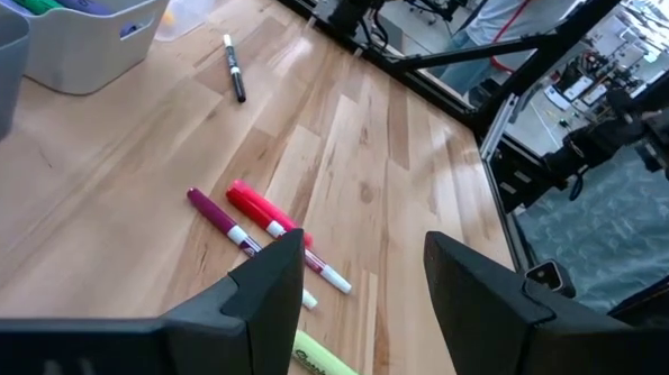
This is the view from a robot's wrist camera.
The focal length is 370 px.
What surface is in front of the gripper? A light wooden tabletop
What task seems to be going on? Picking up markers, perhaps to put in a bin
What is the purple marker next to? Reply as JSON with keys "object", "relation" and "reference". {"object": "purple marker", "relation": "next to", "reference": "red marker"}
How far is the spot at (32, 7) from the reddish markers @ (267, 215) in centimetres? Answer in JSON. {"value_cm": 28.5}
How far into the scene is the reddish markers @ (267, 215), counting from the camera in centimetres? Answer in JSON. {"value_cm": 32.9}
